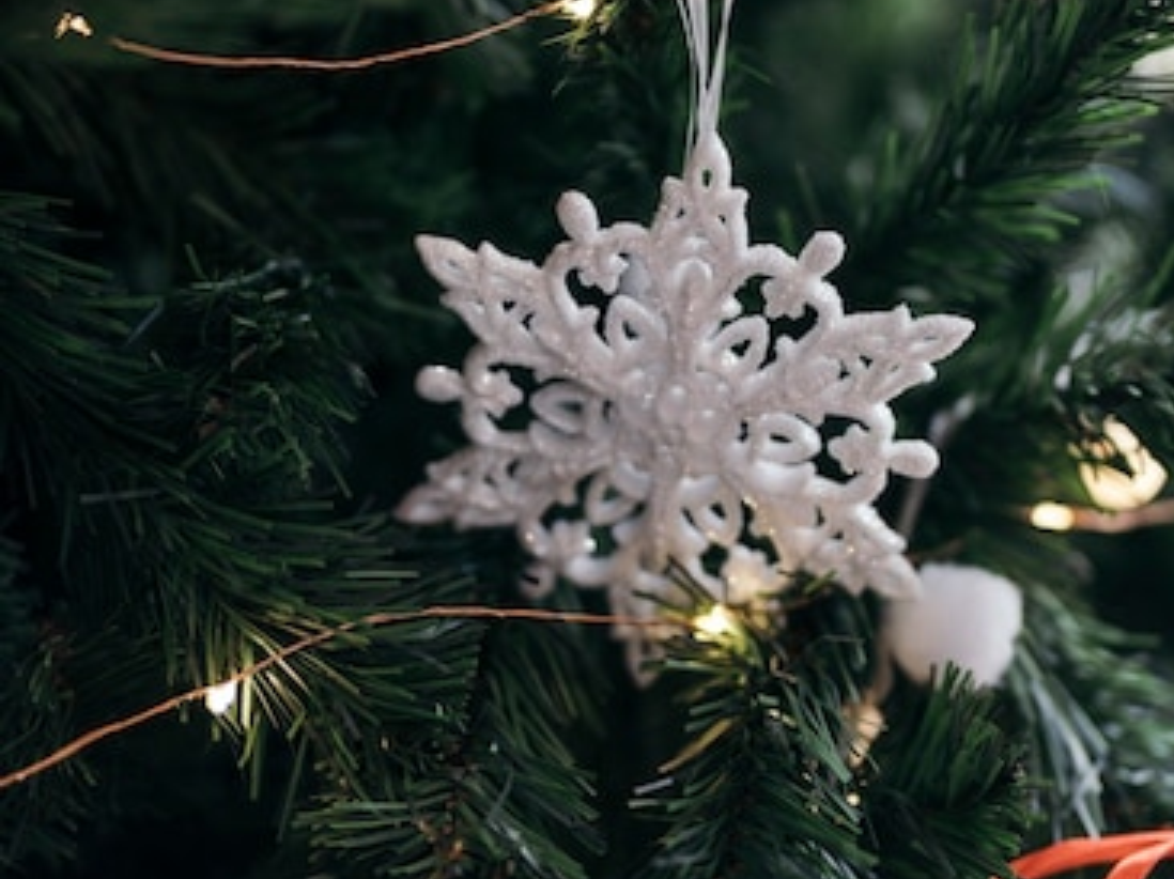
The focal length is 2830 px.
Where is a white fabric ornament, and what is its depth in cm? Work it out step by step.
Pixel: (681, 389)
Endpoints: (559, 203), (848, 588)
Size in pixels = √((848 − 559)² + (588 − 203)²) = 481 px
Real size ≈ 9.3 cm
Distance from the camera = focal length × real size ÷ size in pixels = 2830 × 9.3 ÷ 481 = 54.7 cm
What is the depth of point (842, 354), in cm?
53.1
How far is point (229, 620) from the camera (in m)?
0.520
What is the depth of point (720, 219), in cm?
52.4
